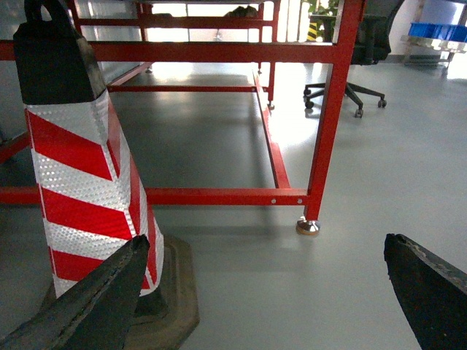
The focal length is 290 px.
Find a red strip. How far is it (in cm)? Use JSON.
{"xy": [57, 144], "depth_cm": 46.7}
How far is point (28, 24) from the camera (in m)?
0.429
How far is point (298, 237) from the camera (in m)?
0.938
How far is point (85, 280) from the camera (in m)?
0.075
